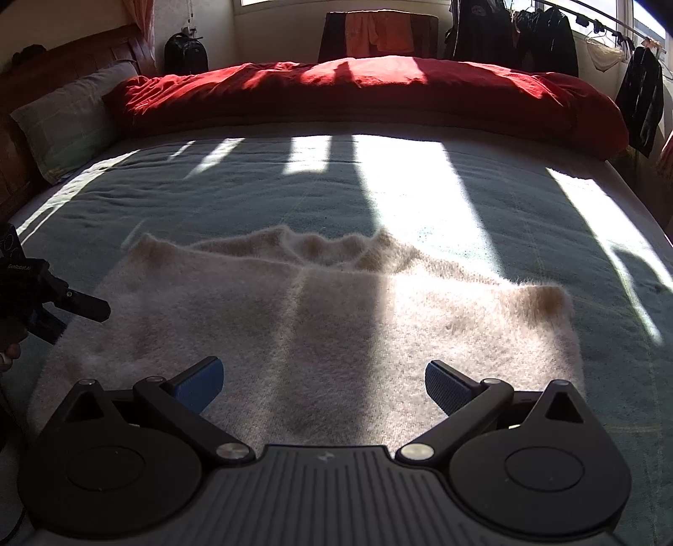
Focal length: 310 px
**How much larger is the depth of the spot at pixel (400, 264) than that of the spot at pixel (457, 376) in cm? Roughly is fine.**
Around 19 cm.

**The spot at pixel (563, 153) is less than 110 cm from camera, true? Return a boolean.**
True

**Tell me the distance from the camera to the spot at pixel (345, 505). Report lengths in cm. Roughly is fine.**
Around 4 cm.

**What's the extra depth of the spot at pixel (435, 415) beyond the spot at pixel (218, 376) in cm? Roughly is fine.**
Around 5 cm.

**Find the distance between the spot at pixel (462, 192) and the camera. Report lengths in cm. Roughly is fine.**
Around 42 cm.

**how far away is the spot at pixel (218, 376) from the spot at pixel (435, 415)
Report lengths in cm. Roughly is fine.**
Around 13 cm.

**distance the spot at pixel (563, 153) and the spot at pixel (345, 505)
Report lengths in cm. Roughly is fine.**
Around 88 cm.

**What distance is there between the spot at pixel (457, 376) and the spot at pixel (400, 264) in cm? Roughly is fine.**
Around 20 cm.

